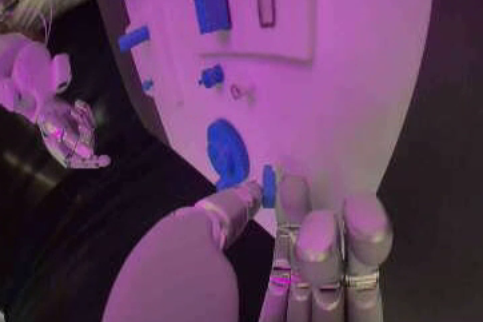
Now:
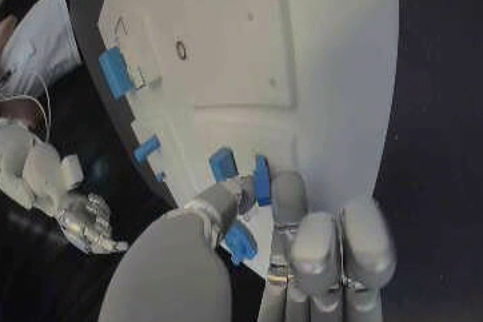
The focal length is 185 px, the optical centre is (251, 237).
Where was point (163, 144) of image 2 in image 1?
[154, 42]
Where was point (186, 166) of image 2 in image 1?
[176, 59]
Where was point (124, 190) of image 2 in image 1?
[121, 133]
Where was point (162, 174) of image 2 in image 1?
[149, 82]
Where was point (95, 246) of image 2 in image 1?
[75, 159]
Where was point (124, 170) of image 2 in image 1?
[123, 112]
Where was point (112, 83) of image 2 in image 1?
out of view
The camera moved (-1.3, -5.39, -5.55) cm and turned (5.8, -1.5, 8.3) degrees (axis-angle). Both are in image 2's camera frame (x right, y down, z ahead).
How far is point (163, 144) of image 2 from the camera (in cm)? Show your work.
In image 1: (154, 42)
Lens distortion: too large to triangulate
Depth ≈ 23.5 cm
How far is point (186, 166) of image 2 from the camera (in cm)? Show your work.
In image 1: (176, 59)
Lens distortion: too large to triangulate
Depth ≈ 23.5 cm
